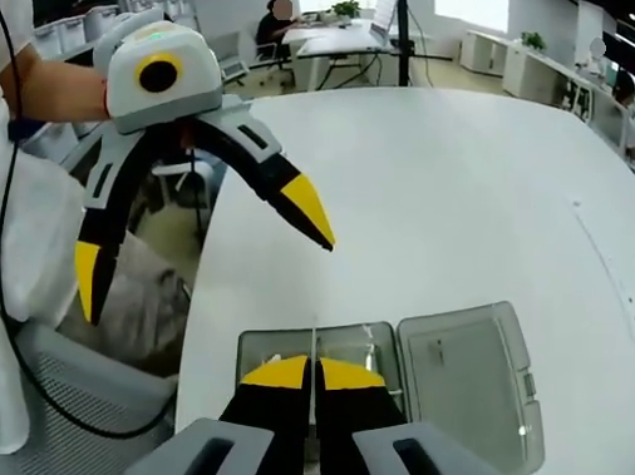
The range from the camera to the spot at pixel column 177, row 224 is fifty-four inches.
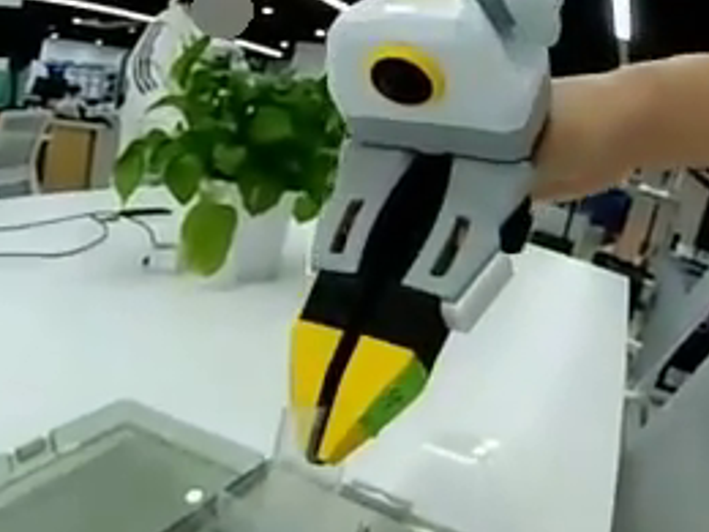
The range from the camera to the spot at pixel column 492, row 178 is eight inches.
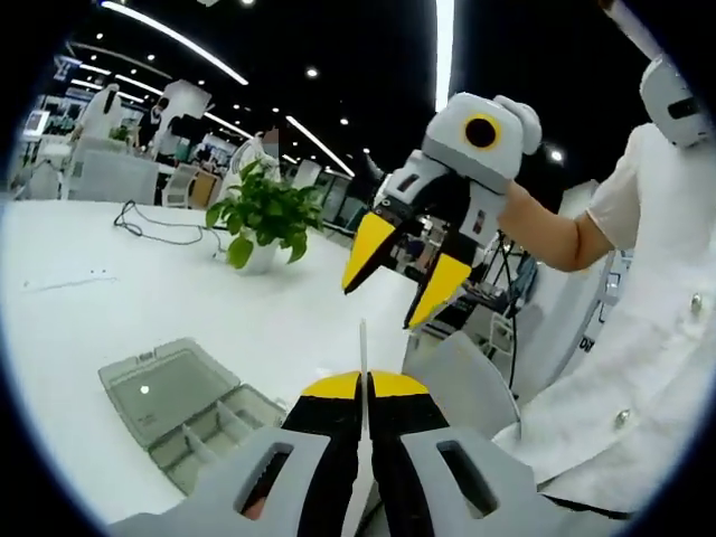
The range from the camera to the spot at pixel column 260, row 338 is sixteen inches.
